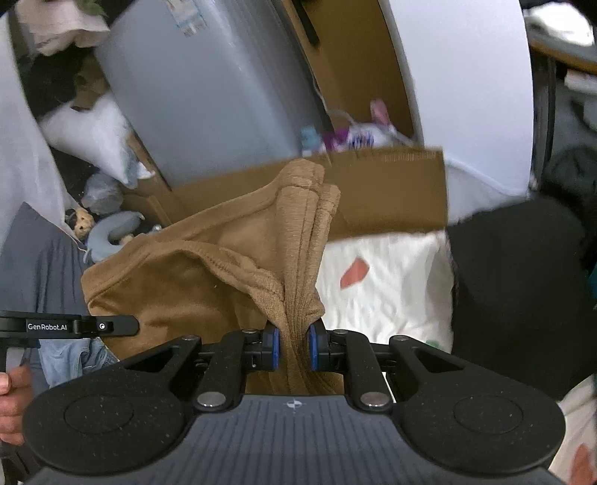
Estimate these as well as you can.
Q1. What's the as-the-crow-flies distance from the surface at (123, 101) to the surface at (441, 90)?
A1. 888 millimetres

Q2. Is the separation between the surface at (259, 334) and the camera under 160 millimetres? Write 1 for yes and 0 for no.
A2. 1

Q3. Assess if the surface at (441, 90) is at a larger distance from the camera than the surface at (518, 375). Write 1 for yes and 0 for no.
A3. 1

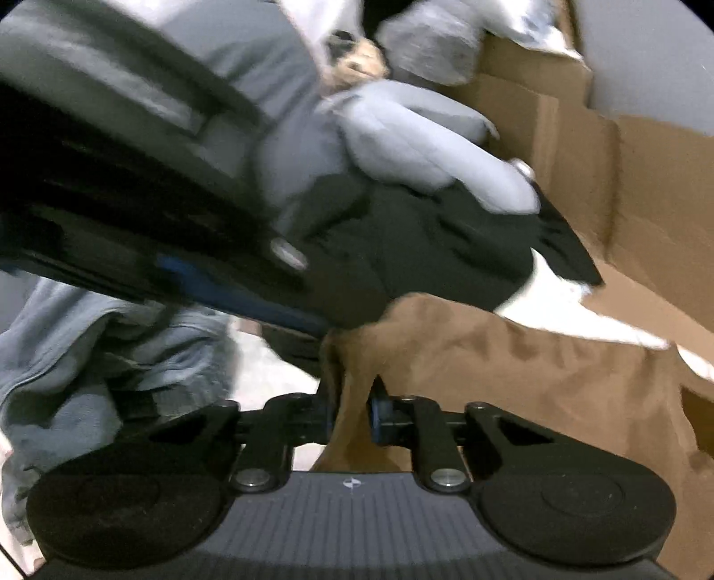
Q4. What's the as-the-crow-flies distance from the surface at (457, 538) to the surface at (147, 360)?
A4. 260 millimetres

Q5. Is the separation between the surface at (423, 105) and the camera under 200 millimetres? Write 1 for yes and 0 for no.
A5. 0

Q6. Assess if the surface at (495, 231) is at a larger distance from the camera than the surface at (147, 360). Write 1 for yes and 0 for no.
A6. 1

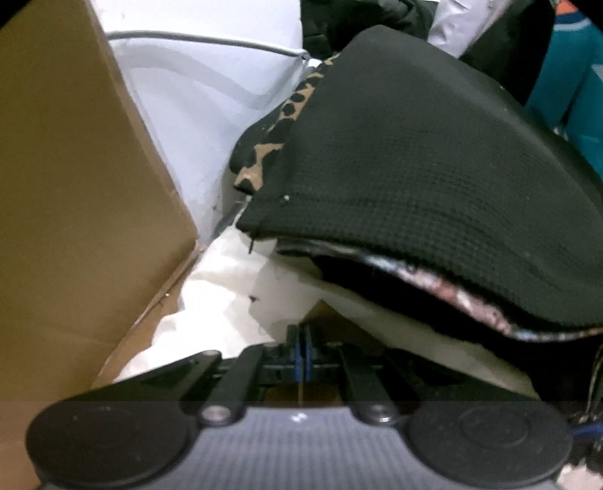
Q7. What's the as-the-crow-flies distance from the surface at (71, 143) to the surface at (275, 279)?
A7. 146 millimetres

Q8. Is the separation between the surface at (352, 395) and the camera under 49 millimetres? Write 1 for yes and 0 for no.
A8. 0

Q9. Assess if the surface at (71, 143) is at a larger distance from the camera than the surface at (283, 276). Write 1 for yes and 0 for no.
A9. 0

